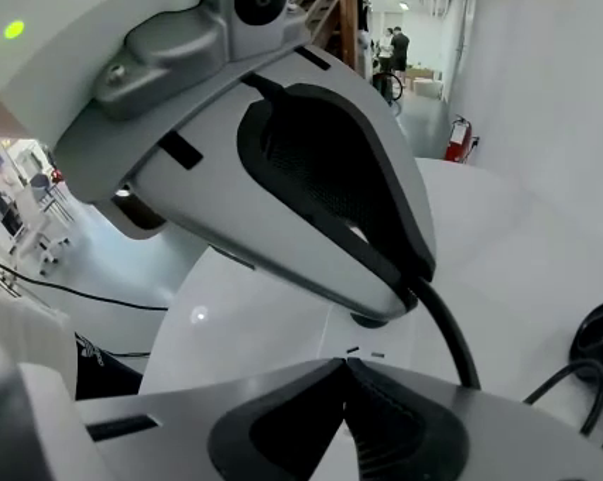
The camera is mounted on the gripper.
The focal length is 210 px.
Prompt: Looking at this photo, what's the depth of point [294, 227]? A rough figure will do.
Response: About 9cm

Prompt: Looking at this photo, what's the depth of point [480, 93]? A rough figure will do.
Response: About 103cm

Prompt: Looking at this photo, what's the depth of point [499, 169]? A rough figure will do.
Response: About 73cm

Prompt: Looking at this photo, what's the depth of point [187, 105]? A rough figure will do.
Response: About 9cm

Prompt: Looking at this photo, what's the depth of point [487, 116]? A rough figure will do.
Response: About 91cm

